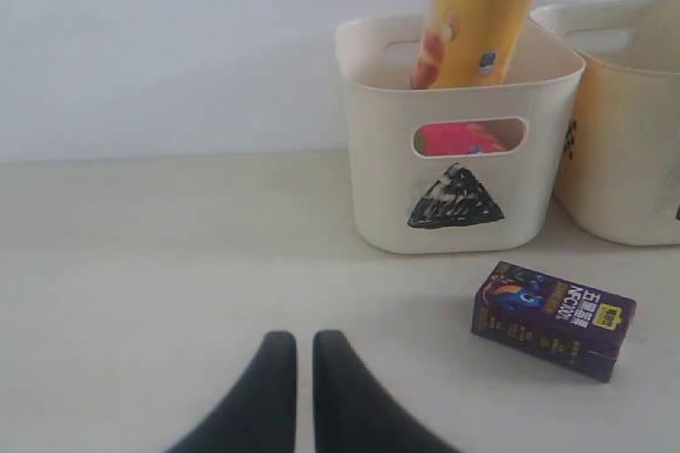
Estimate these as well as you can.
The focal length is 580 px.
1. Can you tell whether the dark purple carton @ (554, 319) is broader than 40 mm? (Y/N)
Y
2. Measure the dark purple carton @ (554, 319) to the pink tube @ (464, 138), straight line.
About 16.3 cm.
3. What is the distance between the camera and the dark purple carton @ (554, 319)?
The camera is 36.0 cm from the dark purple carton @ (554, 319).
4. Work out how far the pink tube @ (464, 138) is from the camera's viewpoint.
Its depth is about 45.7 cm.
